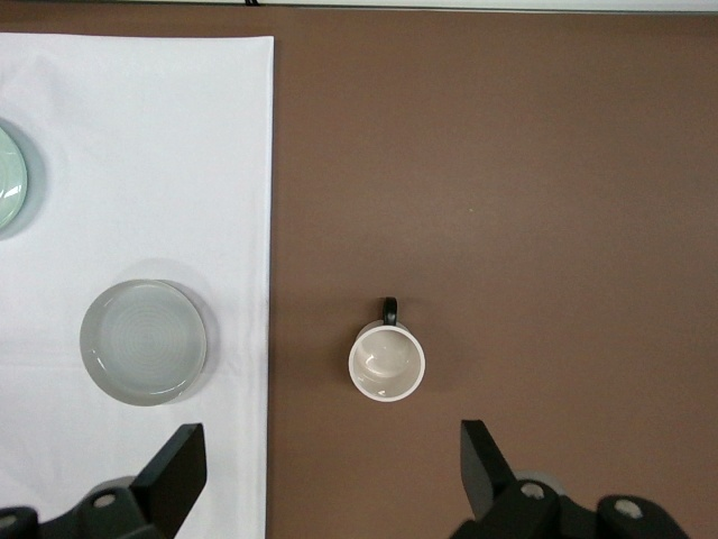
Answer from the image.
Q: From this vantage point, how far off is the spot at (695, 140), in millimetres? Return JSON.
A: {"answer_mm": 588}
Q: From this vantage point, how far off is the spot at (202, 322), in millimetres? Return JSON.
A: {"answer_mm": 621}
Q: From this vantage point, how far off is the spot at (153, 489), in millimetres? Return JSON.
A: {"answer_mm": 113}
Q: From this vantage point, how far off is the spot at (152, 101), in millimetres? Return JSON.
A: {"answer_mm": 613}
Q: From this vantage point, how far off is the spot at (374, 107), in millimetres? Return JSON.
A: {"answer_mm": 603}
